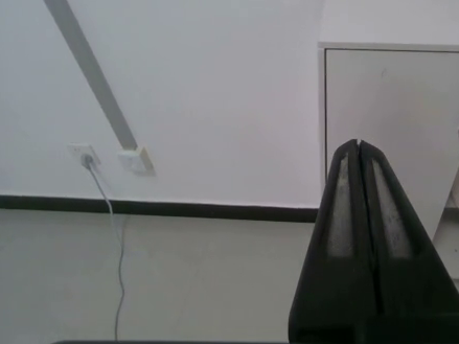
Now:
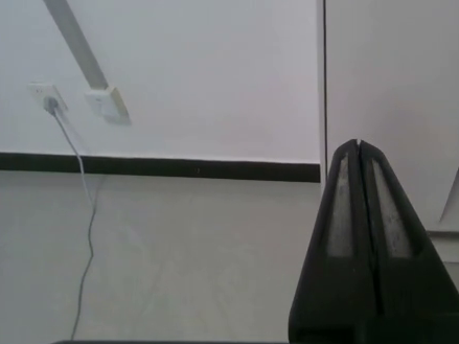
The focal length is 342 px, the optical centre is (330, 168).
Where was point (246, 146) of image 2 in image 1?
[255, 194]
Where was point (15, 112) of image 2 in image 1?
[54, 165]
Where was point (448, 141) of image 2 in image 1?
[424, 216]
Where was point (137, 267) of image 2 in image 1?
[163, 303]
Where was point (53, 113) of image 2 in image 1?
[88, 167]
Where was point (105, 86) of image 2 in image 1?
[134, 146]
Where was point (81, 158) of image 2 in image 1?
[109, 202]
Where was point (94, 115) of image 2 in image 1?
[123, 168]
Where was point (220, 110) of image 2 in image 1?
[234, 166]
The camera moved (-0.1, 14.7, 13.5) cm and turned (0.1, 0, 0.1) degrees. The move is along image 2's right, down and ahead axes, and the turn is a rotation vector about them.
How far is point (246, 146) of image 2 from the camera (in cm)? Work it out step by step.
In image 1: (255, 194)
Lens distortion: small
With the camera's turn undone = (255, 194) rotated by (-0.1, 0, -0.1) degrees = (255, 195)
Parallax in y = 195 - 146 = 49 px
Pixels from centre = 195 - 168 = 27 px
Depth = (focal length * move down - pixels from centre * move ahead) / parallax = (342 * 14.7 - 27 * 13.5) / 49 = (5027.4 - 364.5) / 49 = 4662.9 / 49 = 95.2 cm
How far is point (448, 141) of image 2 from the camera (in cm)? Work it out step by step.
In image 1: (424, 216)
Lens distortion: small
With the camera's turn undone = (424, 216) rotated by (-0.1, 0, -0.1) degrees = (424, 216)
Parallax in y = 216 - 141 = 75 px
Pixels from centre = 216 - 168 = 48 px
Depth = (focal length * move down - pixels from centre * move ahead) / parallax = (342 * 14.7 - 48 * 13.5) / 75 = (5027.4 - 648) / 75 = 4379.4 / 75 = 58.4 cm
